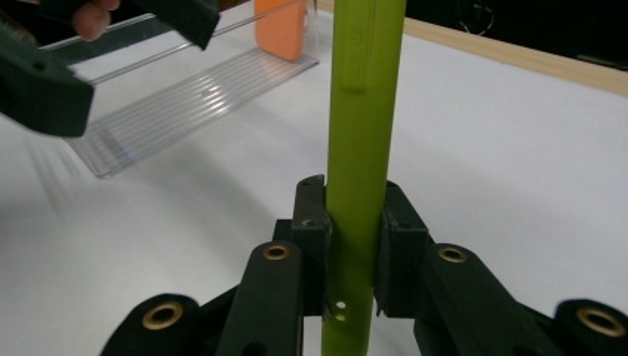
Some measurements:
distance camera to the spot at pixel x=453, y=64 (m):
0.34
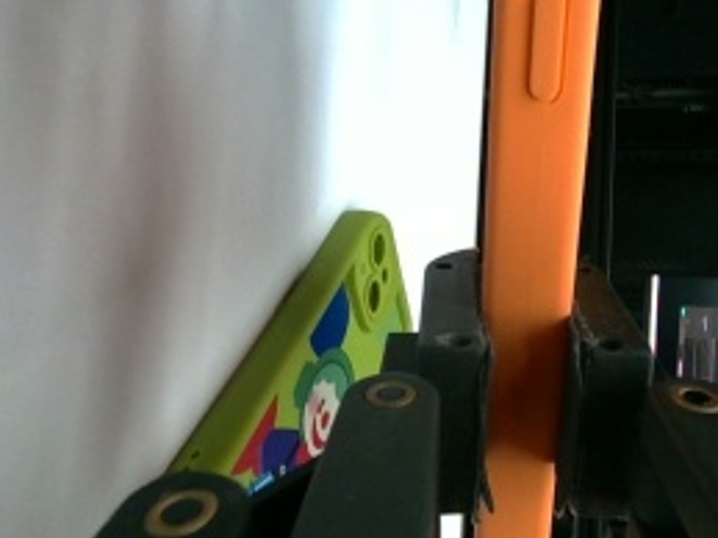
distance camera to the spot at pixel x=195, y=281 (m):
0.16
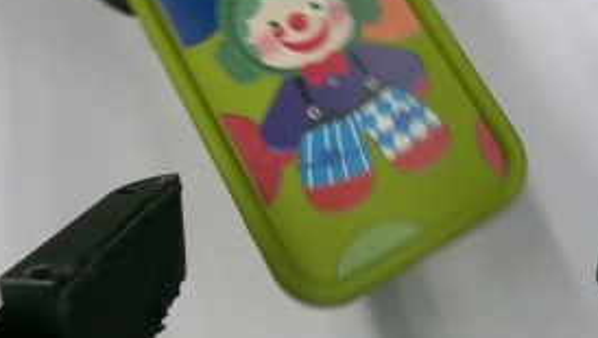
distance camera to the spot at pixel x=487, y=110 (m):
0.12
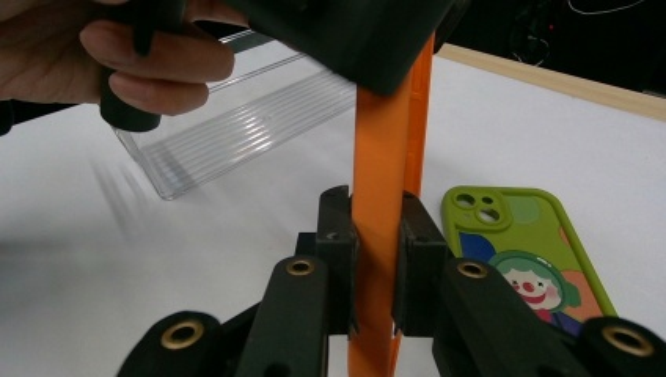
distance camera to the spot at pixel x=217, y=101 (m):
0.40
